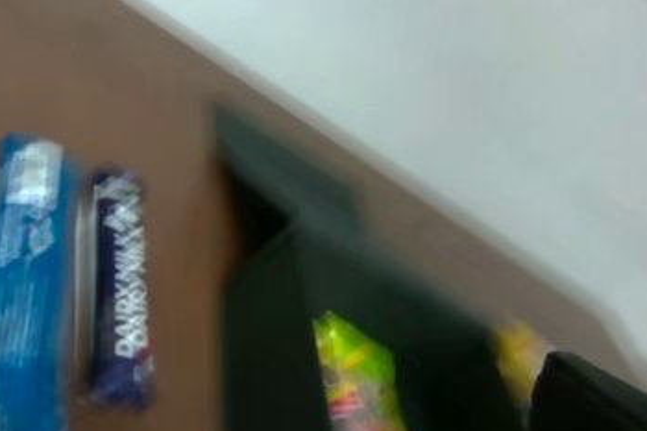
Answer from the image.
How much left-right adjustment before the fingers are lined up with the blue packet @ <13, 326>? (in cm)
left 9.2 centimeters

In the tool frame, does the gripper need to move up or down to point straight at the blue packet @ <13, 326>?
down

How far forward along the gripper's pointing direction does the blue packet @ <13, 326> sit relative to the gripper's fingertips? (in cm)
11.2 centimeters

